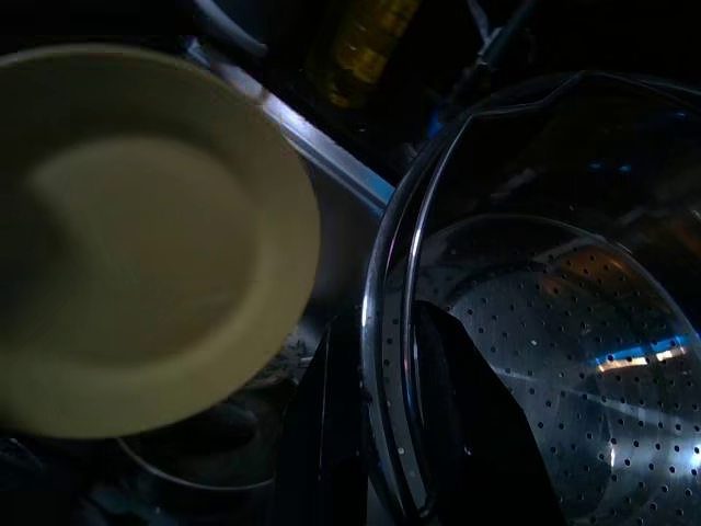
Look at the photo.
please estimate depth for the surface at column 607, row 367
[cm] About 17.9 centimeters.
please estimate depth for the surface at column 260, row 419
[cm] About 38.7 centimeters.
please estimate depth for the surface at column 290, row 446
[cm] About 6.7 centimeters.
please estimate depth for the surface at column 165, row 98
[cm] About 22.2 centimeters.
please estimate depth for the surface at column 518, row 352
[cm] About 17.0 centimeters.
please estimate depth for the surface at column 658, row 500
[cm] About 16.3 centimeters.
